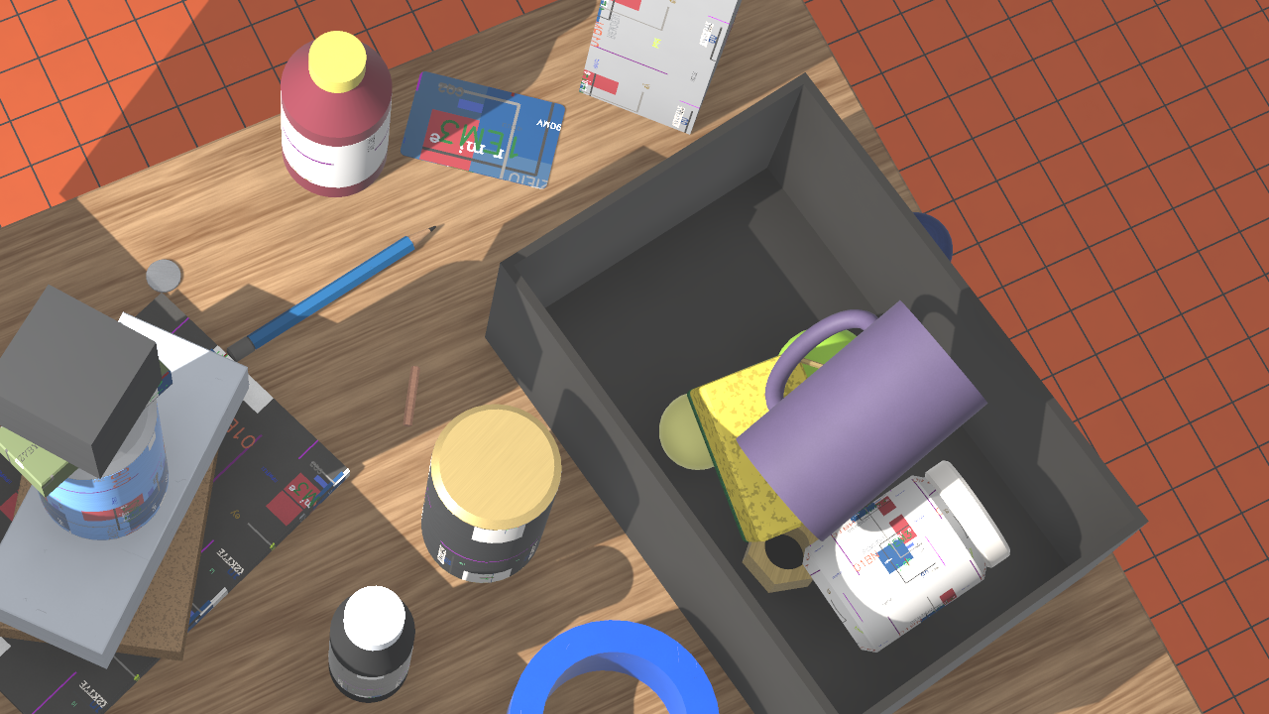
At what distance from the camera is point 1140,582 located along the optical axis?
7.814ft

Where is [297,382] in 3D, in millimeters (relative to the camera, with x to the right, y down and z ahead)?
(-186, 14, 1452)

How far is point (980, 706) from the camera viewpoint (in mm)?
1440

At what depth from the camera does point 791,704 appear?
1.350 meters

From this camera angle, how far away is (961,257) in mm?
2462

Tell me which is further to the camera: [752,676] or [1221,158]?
[1221,158]

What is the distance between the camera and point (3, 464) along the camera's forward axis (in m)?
1.408

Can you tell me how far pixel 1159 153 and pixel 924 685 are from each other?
4.137ft

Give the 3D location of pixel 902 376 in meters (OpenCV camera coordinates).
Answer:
(0.133, 0.010, 1.309)

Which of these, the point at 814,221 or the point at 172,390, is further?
the point at 814,221

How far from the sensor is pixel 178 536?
1382mm

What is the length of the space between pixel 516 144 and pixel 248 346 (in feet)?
0.645

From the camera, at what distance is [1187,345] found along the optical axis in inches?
96.89

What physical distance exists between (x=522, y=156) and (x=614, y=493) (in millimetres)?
215

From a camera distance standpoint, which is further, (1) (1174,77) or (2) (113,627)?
(1) (1174,77)

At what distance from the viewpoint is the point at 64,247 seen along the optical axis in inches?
57.49

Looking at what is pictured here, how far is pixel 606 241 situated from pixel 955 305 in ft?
0.633
